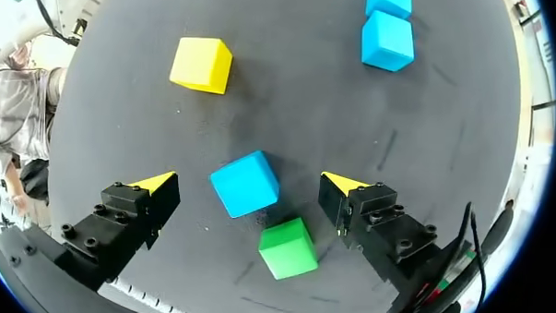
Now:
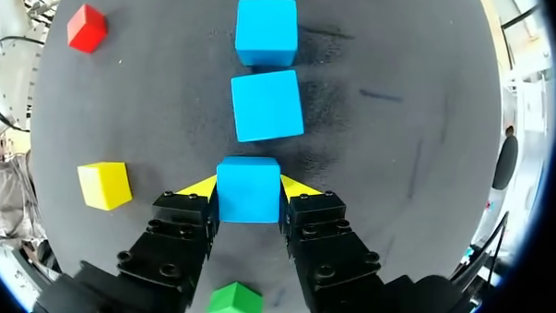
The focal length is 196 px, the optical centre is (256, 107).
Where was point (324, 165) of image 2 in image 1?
[407, 104]
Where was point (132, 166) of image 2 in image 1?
[240, 61]
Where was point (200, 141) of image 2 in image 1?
[324, 54]
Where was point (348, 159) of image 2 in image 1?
[421, 107]
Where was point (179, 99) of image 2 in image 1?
[312, 19]
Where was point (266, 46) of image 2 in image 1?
[394, 3]
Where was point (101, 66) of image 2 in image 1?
out of view
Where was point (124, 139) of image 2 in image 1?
[240, 35]
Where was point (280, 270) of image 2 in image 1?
hidden
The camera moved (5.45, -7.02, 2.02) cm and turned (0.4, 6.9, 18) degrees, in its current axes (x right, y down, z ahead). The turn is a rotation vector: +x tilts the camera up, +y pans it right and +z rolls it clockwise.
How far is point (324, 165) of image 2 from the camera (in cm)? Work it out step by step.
In image 1: (407, 104)
Lens distortion: too large to triangulate
Depth ≈ 11.0 cm
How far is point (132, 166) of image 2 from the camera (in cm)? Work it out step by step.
In image 1: (240, 61)
Lens distortion: too large to triangulate
Depth ≈ 12.0 cm
